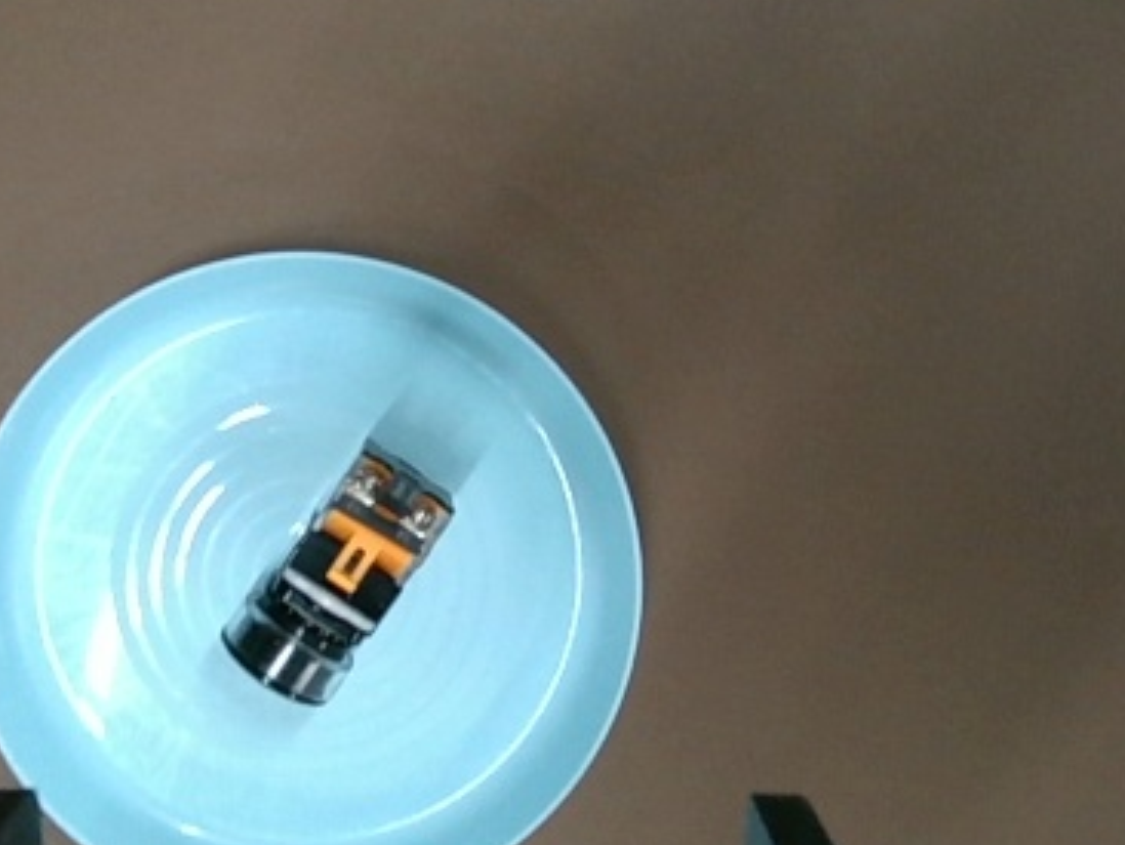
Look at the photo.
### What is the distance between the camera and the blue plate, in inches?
13.1

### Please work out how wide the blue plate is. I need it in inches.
7.3

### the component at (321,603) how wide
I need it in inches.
1.2

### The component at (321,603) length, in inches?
2.6

